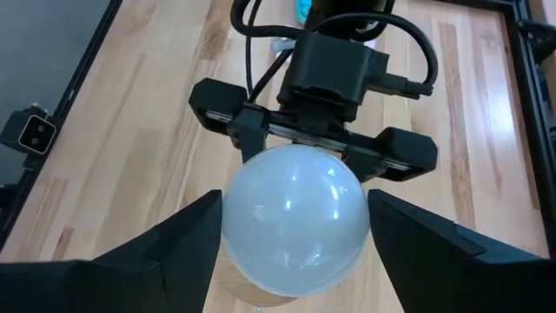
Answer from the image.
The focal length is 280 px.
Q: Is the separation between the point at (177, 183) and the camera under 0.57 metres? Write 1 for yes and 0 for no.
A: 1
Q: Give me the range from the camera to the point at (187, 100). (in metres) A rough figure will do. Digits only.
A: 0.45
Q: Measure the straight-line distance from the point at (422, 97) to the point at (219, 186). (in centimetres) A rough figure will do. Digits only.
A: 37
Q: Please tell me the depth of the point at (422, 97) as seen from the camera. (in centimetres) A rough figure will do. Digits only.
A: 49
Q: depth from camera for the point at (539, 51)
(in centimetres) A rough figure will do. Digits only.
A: 54
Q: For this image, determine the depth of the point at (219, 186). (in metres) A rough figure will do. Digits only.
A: 0.40
